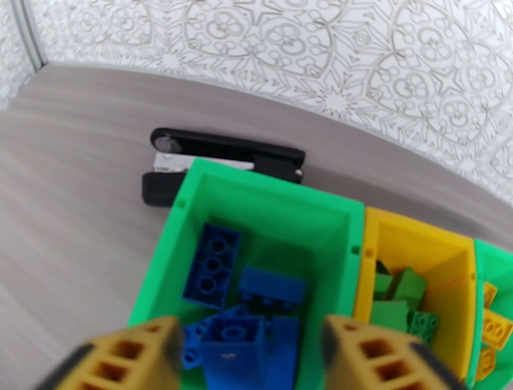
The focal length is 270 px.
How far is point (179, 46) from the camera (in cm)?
31.7
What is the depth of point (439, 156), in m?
0.329
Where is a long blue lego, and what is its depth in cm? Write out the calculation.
Location: (209, 278)
Endpoints: (193, 260), (232, 271)
Size in the image = √((232 - 193)² + (271 - 260)²) = 41 px
True size ≈ 3.1 cm
Distance = focal length × true size / size in the image = 270 × 3.1 / 41 = 20.4 cm
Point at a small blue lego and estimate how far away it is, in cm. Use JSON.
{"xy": [191, 359], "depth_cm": 16.7}
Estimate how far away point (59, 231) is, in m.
0.215
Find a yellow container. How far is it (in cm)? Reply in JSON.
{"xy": [440, 254], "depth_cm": 18.5}
